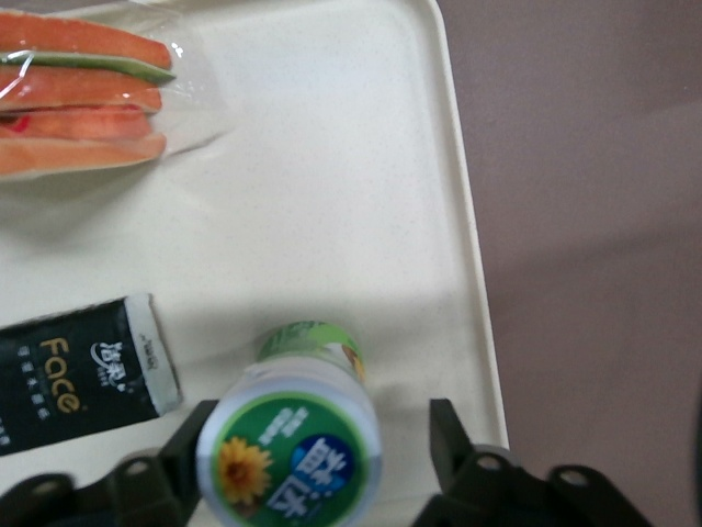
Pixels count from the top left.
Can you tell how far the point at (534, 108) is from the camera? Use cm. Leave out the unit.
19.7
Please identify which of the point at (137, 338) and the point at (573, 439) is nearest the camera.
point at (137, 338)
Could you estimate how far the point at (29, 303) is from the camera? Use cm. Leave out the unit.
20.2
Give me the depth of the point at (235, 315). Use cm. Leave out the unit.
20.2
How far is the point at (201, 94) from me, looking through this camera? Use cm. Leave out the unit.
19.3
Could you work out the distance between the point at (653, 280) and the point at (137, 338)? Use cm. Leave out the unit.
24.0
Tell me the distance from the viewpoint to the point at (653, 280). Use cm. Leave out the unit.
20.4
